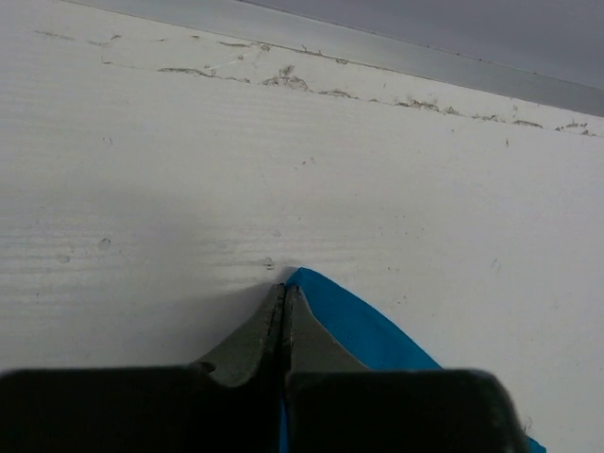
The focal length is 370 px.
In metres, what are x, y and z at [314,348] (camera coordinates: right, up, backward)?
(0.002, -0.027, -0.084)

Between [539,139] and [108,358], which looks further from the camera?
[539,139]

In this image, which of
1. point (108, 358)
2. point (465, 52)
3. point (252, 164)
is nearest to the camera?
point (108, 358)

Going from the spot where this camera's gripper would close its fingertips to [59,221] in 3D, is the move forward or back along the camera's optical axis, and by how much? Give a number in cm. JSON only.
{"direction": "back", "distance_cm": 2.0}

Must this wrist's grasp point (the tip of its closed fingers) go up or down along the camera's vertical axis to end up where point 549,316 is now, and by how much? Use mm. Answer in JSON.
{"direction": "down", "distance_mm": 25}

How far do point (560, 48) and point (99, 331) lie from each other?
10.63 inches

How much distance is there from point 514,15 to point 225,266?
19.0 cm

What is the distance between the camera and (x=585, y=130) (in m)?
0.229

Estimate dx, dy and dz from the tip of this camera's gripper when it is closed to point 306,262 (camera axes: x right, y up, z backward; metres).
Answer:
(0.007, 0.010, -0.010)

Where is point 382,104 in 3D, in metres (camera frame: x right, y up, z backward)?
(0.036, 0.061, -0.179)

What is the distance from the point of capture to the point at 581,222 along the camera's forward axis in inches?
8.68

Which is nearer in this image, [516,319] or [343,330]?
[343,330]

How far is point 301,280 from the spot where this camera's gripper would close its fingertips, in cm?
0.8

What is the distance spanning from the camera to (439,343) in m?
0.178

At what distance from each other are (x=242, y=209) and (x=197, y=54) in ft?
0.218

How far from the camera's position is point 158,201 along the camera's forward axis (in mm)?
140

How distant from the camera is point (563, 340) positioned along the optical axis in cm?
20.7

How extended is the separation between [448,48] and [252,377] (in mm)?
193

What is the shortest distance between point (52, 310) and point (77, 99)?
0.076m

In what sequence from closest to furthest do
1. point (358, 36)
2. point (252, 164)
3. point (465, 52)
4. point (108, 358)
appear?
point (108, 358) < point (252, 164) < point (358, 36) < point (465, 52)

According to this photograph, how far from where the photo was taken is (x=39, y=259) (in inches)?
4.93

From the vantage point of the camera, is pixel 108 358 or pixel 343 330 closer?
pixel 108 358

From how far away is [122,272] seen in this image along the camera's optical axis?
13.4cm

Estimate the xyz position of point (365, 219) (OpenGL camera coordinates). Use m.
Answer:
(0.026, 0.005, -0.170)

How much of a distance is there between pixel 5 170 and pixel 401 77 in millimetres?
171

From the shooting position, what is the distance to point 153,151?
0.462ft

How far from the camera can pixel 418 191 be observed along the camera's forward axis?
7.13 inches
